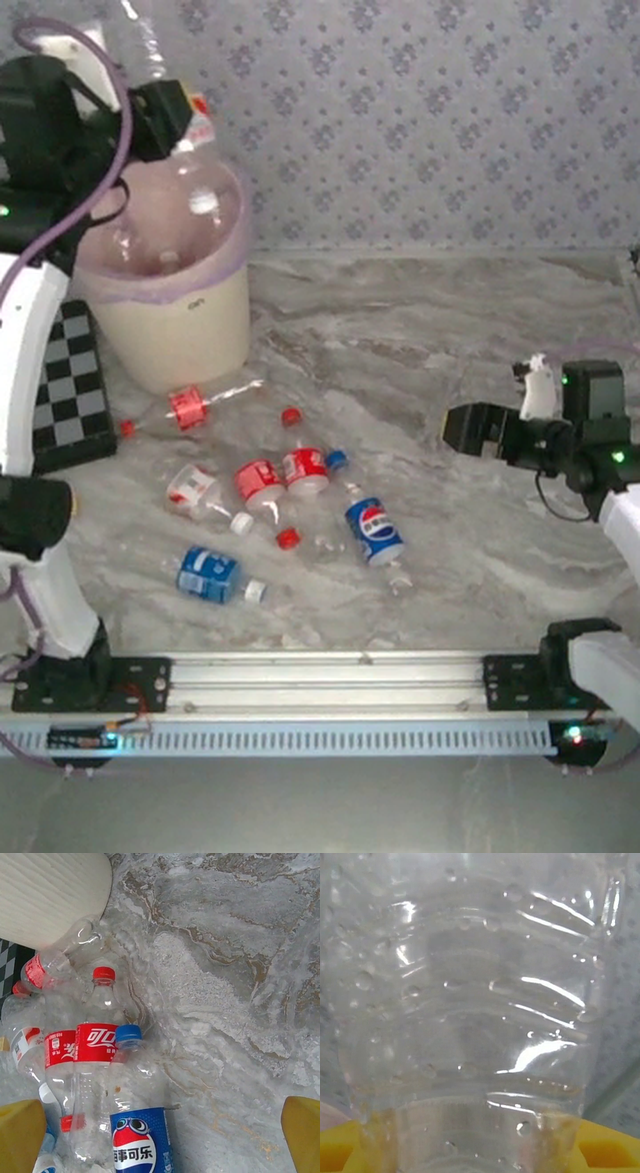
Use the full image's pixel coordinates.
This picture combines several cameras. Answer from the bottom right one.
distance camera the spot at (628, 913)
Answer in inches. 18.1 inches
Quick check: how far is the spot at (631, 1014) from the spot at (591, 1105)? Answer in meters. 0.361 meters
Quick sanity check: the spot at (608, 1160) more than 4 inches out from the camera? Nope
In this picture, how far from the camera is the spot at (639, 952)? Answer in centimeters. 53.2 centimeters
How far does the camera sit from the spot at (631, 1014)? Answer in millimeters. 659 millimeters
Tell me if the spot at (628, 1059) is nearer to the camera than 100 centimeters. Yep
